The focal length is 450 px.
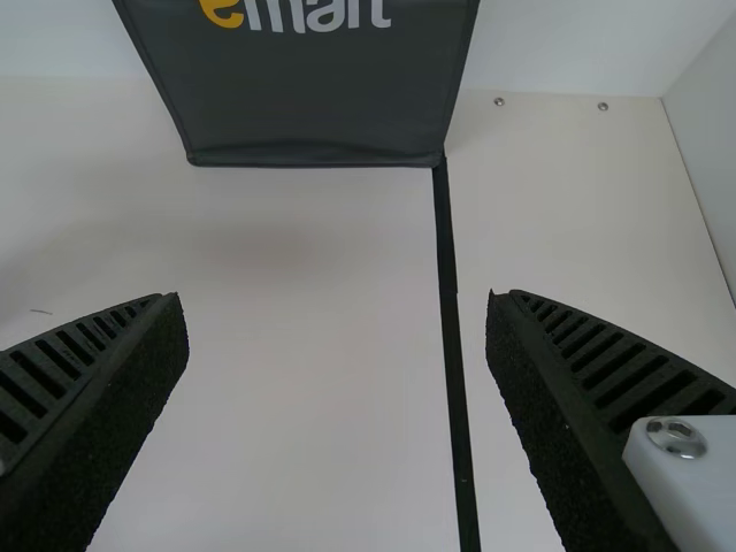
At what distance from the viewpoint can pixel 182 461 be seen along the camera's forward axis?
1.286 ft

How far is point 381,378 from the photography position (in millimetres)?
430

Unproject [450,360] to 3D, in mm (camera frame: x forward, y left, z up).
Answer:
(441, -79, -83)

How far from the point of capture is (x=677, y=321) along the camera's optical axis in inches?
18.56

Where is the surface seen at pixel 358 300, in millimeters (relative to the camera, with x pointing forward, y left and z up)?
(463, 11, -26)

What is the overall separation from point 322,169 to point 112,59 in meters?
0.30

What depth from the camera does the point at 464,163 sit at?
1.784 feet

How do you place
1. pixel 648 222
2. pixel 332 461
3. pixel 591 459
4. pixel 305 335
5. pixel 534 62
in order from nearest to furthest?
pixel 591 459 → pixel 332 461 → pixel 305 335 → pixel 648 222 → pixel 534 62

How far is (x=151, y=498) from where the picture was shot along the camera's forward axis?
1.242 feet

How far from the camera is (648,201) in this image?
53.4 cm

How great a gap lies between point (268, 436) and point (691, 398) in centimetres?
38.1

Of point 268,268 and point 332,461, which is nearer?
point 332,461

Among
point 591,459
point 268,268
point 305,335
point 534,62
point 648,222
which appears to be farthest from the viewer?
point 534,62

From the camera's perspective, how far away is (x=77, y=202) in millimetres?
499

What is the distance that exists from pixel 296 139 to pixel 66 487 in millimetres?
458

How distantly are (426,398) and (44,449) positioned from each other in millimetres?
384

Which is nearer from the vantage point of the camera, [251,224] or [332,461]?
[332,461]

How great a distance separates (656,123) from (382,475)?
559 millimetres

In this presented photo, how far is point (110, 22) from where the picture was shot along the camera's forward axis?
50.9 centimetres

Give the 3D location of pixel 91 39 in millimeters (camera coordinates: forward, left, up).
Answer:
(528, 328, 279)

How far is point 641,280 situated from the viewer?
0.49m

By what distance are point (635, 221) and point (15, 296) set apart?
67.6cm
